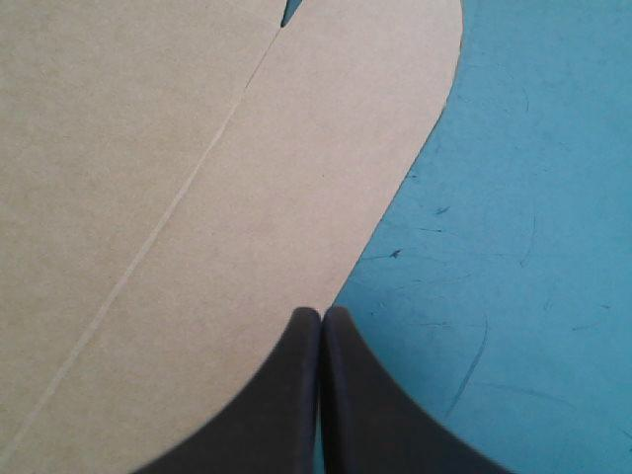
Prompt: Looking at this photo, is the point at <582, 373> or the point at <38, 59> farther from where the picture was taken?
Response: the point at <38, 59>

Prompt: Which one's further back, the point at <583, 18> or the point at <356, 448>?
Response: the point at <583, 18>

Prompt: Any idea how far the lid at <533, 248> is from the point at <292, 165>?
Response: 12.9cm

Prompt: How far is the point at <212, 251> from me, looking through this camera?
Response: 25.2cm

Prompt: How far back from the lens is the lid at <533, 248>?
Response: 24.5cm

